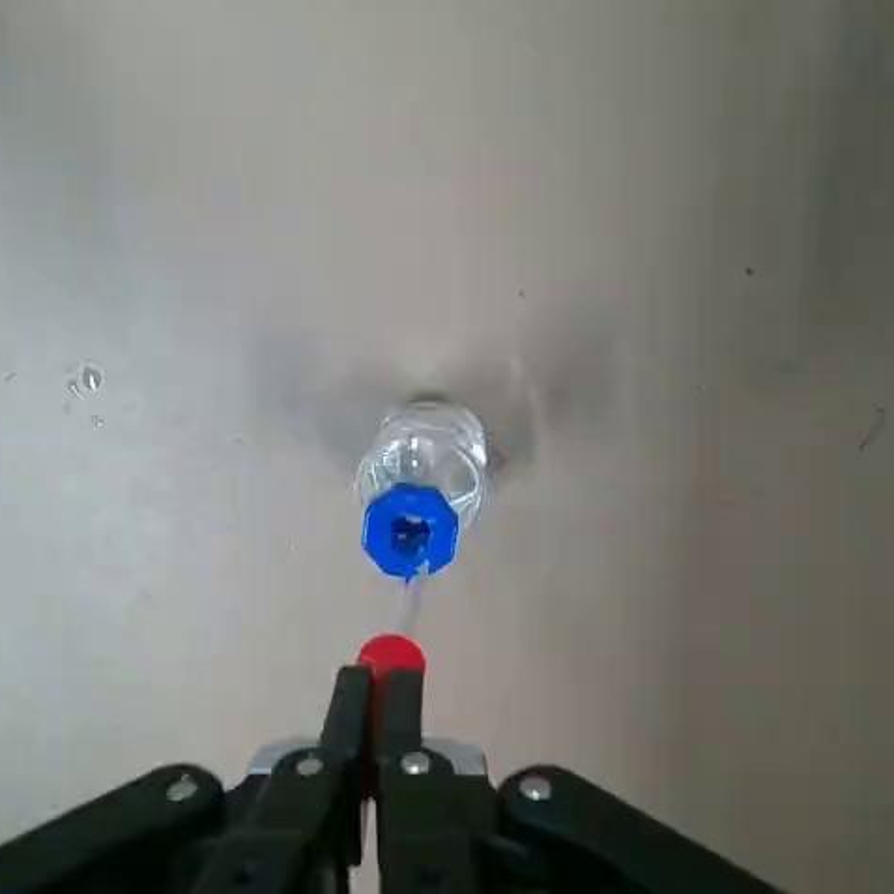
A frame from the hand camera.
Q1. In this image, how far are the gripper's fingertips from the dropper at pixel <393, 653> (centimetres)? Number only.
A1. 1.1

